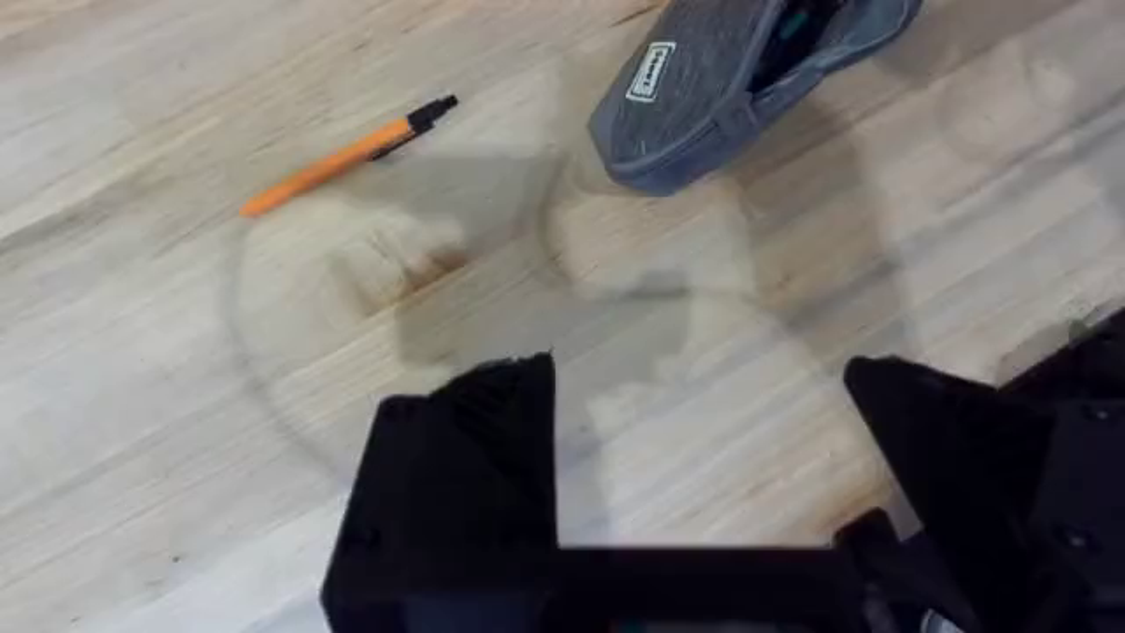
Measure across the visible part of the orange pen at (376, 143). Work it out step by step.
Real size ≈ 14.6 cm
Opposite edges: (243, 213), (455, 103)
Size in pixels = √((455 - 243)² + (213 - 103)²) = 239 px
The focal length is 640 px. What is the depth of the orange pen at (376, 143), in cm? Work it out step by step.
Depth = focal length × real size / size in pixels = 640 × 14.6 / 239 = 39.1 cm
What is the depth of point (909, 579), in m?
0.456
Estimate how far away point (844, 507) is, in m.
0.499
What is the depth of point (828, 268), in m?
0.472
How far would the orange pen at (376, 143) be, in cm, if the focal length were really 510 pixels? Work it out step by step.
Depth = focal length × real size / size in pixels = 510 × 14.6 / 239 = 31.2 cm
